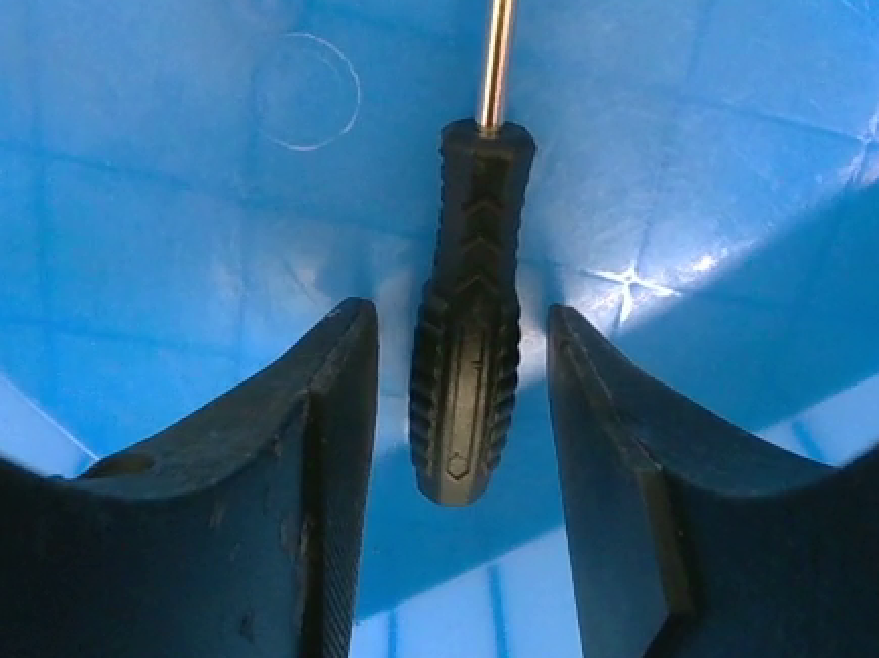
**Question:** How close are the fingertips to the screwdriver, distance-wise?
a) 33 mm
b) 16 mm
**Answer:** b

